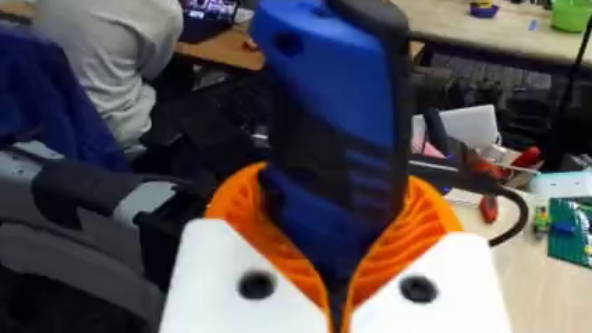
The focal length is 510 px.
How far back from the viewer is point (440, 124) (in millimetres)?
1095

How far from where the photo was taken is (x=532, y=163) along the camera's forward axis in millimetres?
1045

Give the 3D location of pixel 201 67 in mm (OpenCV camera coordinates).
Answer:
(-321, -337, 1739)

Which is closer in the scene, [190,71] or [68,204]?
[68,204]

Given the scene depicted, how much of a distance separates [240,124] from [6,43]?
567 millimetres

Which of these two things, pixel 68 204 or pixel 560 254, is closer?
pixel 68 204

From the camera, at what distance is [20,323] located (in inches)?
63.33

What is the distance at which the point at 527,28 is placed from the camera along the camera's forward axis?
2230 millimetres

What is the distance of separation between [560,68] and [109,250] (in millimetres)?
1967

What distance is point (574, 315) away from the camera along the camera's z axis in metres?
0.612

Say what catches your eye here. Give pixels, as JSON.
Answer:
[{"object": "screwdriver", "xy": [335, 117]}]

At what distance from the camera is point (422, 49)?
1.930 m

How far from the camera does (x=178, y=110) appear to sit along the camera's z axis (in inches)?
41.87

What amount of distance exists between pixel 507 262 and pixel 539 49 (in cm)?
156.3

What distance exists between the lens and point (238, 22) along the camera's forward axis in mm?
1939

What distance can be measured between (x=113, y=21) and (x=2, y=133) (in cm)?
39.4

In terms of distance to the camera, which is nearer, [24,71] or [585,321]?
[585,321]

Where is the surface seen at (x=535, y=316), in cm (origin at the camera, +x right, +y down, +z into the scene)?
(28.9, 18.2, 60.8)
